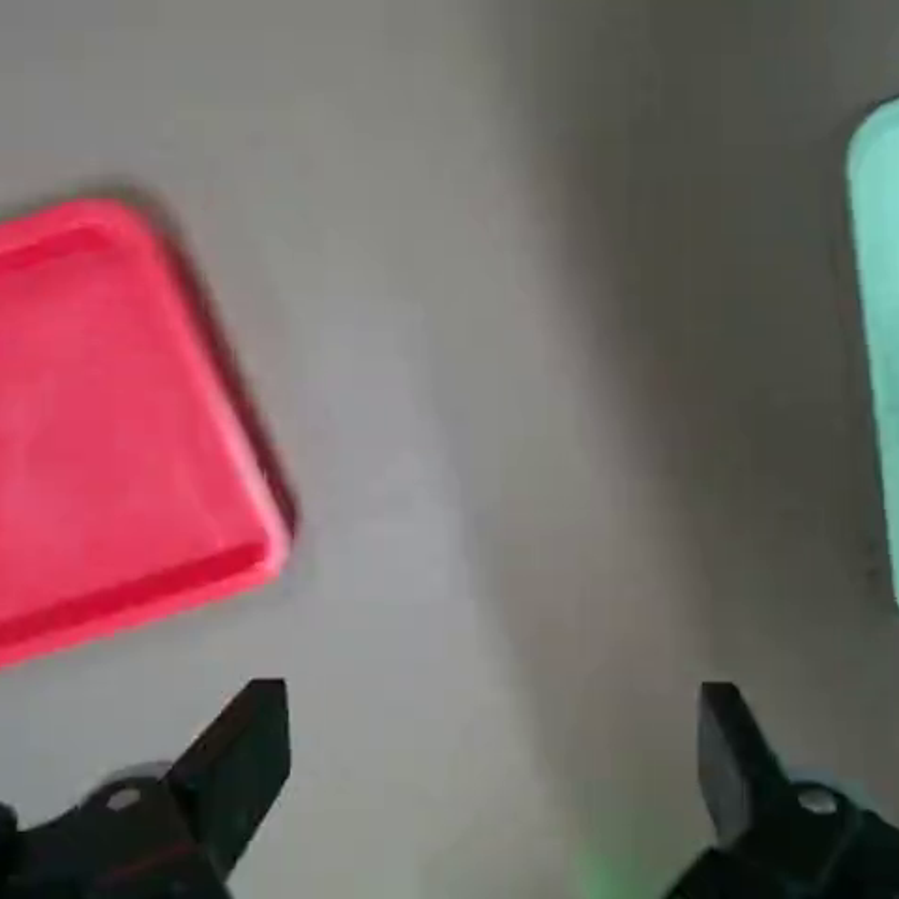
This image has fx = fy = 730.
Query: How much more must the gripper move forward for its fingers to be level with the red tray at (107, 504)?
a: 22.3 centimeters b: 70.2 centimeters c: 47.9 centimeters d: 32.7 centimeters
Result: d
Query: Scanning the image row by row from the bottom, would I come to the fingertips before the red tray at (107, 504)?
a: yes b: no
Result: a
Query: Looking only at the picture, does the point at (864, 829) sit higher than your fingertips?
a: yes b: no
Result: b
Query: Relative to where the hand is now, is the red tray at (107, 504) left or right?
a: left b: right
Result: a
